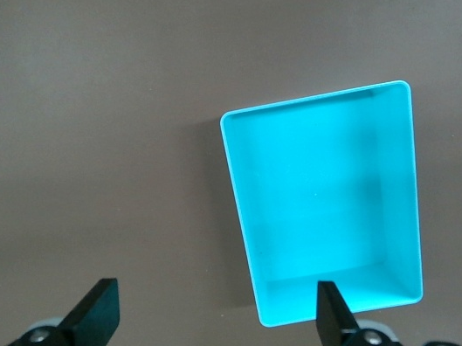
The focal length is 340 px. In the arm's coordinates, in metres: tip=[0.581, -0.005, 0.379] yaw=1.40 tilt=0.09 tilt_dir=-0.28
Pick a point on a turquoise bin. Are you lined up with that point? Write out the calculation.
Turquoise bin: pixel (321, 164)
Where the gripper would land: (236, 155)
Offset right in the image ≈ 0.137 m
Offset up in the image ≈ -0.020 m
Image right, in the arm's axes = (cos(yaw), sin(yaw)) = (cos(1.40), sin(1.40)) = (0.170, 0.985)
Image up, in the arm's axes = (-sin(yaw), cos(yaw)) = (-0.985, 0.170)
Move = offset right × image right + offset up × image up = 0.137 × (0.170, 0.985) + (-0.020) × (-0.985, 0.170) = (0.043, 0.132) m
Goal = tip + move = (0.581, -0.005) + (0.043, 0.132) = (0.624, 0.127) m
Distance to move = √(0.043² + 0.132²) = 0.139 m
Lined up (within 0.02 m)? 0.139 ≥ 0.02, so no
